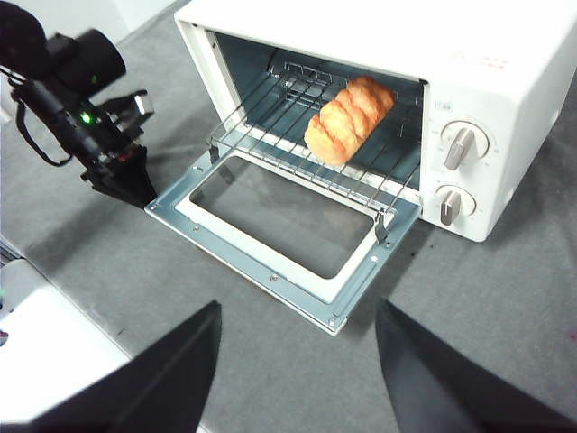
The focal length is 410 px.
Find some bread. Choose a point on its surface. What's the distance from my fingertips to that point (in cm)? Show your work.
Where the fingertips would meet: at (299, 312), depth ~ 12.3 cm
Bread: at (335, 134), depth ~ 40.8 cm
Ahead = object depth - fingertip depth = 40.8 - 12.3 = 28.5 cm
Right of the fingertips ~ 3.9 cm
Down from the fingertips ~ -11.0 cm
Distance = sqrt(ahead**2 + right**2 + down**2) = sqrt(28.5**2 + 3.9**2 + (-11.0)**2) = 30.8 cm
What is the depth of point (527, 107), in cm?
28.3
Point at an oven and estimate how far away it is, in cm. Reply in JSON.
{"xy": [309, 227], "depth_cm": 49.2}
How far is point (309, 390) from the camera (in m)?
0.38
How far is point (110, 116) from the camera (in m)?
0.48
